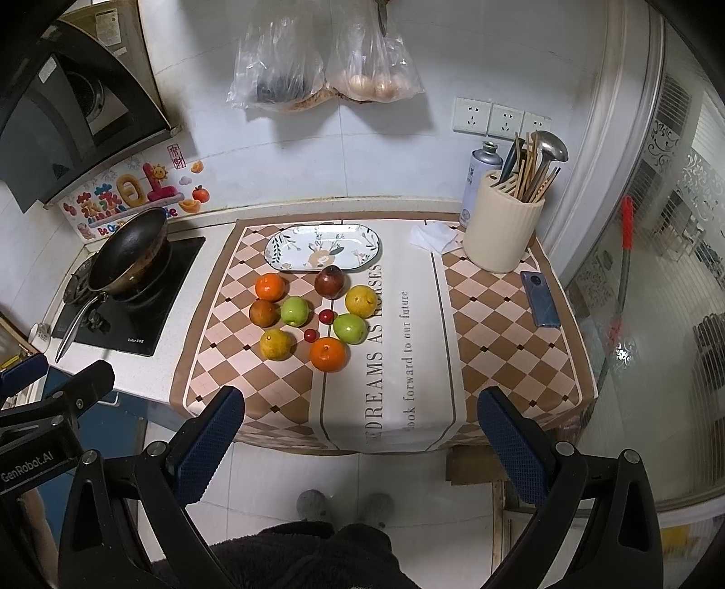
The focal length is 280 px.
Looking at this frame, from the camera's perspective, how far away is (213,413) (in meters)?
0.09

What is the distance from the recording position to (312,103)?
1.572 ft

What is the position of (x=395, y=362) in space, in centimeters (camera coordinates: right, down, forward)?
(6.5, 9.9, 50.7)

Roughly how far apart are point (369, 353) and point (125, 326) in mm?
675

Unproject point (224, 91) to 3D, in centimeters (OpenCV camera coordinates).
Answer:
(-32.2, -51.4, 45.7)

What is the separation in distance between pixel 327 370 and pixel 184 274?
1.690 feet

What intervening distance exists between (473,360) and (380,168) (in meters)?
0.52

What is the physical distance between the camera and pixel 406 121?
1.800 feet

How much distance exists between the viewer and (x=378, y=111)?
53.0cm

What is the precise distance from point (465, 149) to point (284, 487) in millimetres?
1400

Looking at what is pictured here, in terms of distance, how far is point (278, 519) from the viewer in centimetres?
92.5

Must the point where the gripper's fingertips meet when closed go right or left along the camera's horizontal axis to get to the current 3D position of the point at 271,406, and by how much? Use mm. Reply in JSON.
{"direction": "left", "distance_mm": 161}

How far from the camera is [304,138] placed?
591mm

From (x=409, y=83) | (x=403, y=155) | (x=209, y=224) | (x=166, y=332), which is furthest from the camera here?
(x=209, y=224)

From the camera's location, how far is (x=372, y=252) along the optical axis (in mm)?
651

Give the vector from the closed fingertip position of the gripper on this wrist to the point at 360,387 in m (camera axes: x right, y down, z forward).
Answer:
(0.000, 0.103, 0.354)

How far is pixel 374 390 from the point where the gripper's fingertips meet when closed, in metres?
0.37

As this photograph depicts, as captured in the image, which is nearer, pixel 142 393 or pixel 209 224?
pixel 142 393

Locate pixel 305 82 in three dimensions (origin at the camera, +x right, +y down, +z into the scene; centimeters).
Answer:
(-10.9, -44.4, 41.0)

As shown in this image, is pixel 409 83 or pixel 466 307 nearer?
pixel 409 83

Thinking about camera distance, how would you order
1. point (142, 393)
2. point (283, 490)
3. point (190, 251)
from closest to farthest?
1. point (142, 393)
2. point (190, 251)
3. point (283, 490)

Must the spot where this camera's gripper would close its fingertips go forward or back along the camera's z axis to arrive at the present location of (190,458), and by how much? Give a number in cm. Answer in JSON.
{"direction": "back", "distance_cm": 6.1}

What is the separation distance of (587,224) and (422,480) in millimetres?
1140

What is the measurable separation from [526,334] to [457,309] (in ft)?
0.54

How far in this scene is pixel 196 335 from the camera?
1.831ft

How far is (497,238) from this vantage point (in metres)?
0.54

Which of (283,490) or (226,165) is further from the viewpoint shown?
(283,490)
